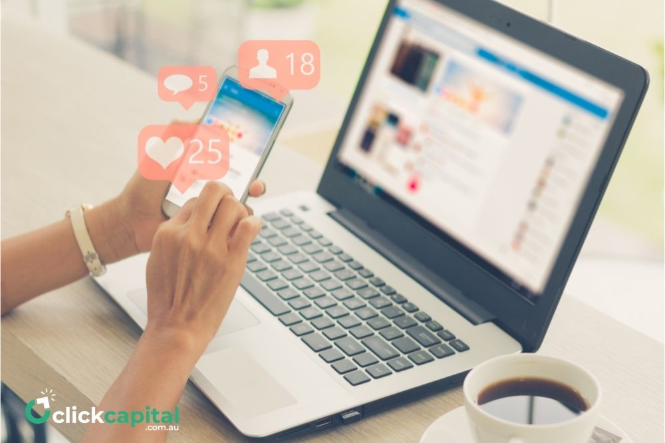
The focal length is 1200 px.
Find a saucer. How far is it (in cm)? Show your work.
Position in the image: (462, 430)
Edges: (426, 430), (632, 440)
Size in the image = sqrt((632 - 426)^2 + (440 - 430)^2) = 206 px
Real size ≈ 14.7 cm
Distance from the camera = focal length * real size / size in the image = 1200 * 14.7 / 206 = 85.6 cm
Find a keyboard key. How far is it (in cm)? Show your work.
Position in the image: (263, 295)
Edges: (243, 277), (284, 313)
Size in the image = sqrt((284 - 243)^2 + (313 - 277)^2) = 55 px
Real size ≈ 4.5 cm
Distance from the camera = focal length * real size / size in the image = 1200 * 4.5 / 55 = 98.2 cm
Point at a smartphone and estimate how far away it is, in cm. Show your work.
Position in the image: (243, 133)
Edges: (169, 217), (264, 92)
Size in the image = sqrt((264 - 169)^2 + (217 - 92)^2) = 157 px
Real size ≈ 13.3 cm
Distance from the camera = focal length * real size / size in the image = 1200 * 13.3 / 157 = 101.7 cm
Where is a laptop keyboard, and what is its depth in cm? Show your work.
Position in the image: (340, 304)
Edges: (253, 243), (428, 362)
Size in the image = sqrt((428 - 253)^2 + (362 - 243)^2) = 212 px
Real size ≈ 17.2 cm
Distance from the camera = focal length * real size / size in the image = 1200 * 17.2 / 212 = 97.4 cm
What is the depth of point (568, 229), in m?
0.907
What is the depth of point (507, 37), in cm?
97.2
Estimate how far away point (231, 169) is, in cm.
101.3
